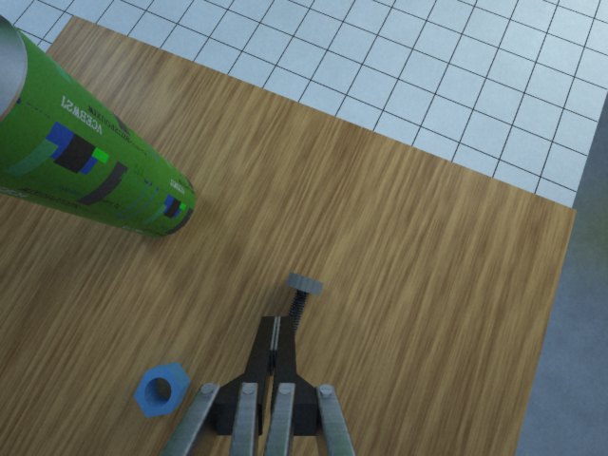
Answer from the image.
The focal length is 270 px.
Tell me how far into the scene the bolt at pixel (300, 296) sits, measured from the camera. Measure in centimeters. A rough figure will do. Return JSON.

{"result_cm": 18}

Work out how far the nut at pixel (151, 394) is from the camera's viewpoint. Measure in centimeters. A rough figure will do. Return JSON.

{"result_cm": 17}

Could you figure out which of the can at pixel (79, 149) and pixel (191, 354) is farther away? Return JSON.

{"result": "pixel (191, 354)"}

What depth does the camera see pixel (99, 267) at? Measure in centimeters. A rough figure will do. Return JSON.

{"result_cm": 20}

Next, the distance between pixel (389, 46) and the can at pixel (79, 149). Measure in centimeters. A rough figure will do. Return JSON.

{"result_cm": 24}

